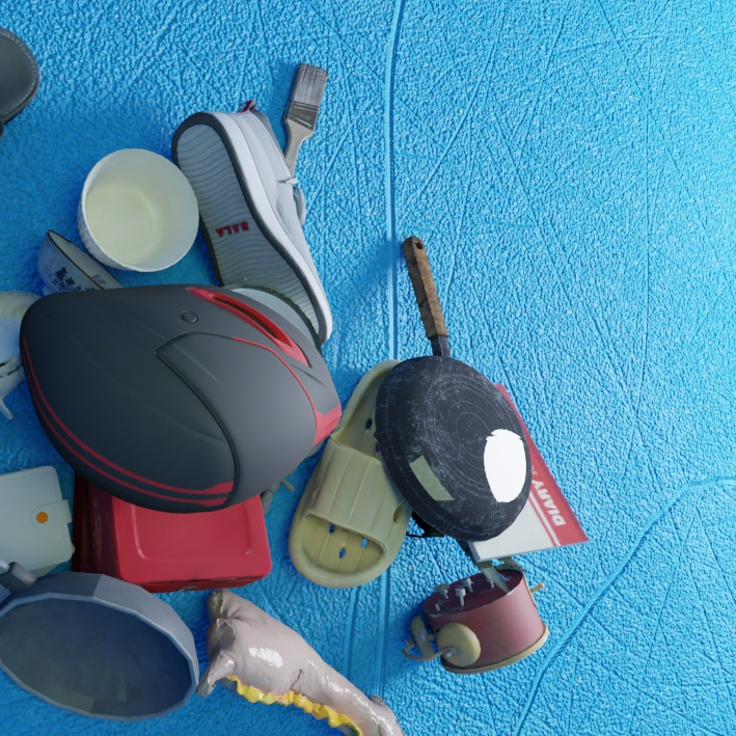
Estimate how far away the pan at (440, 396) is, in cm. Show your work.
Edges: (403, 249), (529, 483)
Actual size across the view ≈ 28.0 cm
Size in pixels = √((529 - 403)² + (483 - 249)²) = 266 px
Focal length ≈ 950 px
Distance from the camera = focal length × actual size / size in pixels = 950 × 28.0 / 266 = 100.0 cm
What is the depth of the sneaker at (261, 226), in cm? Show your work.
Edges: (230, 112), (318, 345)
Actual size across the view ≈ 25.2 cm
Size in pixels = √((318 - 230)² + (345 - 112)²) = 249 px
Distance from the camera = focal length × actual size / size in pixels = 950 × 25.2 / 249 = 96.1 cm
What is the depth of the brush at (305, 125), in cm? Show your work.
Edges: (318, 67), (291, 175)
Actual size across the view ≈ 12.0 cm
Size in pixels = √((318 - 291)² + (175 - 67)²) = 111 px
Distance from the camera = focal length × actual size / size in pixels = 950 × 12.0 / 111 = 102.7 cm
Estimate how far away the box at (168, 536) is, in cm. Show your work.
Edges: (72, 529), (270, 552)
Actual size across the view ≈ 18.0 cm
Size in pixels = √((270 - 72)² + (552 - 529)²) = 199 px
Distance from the camera = focal length × actual size / size in pixels = 950 × 18.0 / 199 = 85.9 cm
